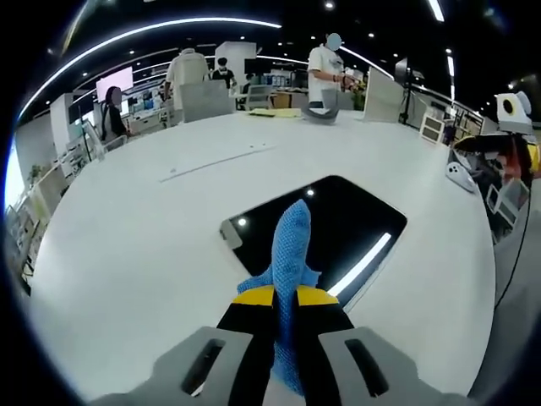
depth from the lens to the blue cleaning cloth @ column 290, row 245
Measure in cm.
Roughly 11.6 centimeters.
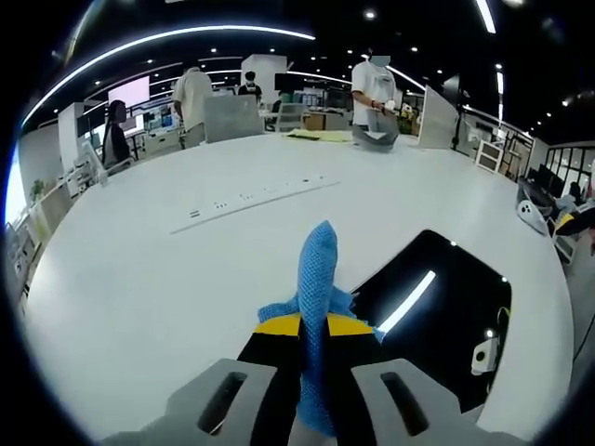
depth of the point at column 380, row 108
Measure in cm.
Roughly 113.9 centimeters.
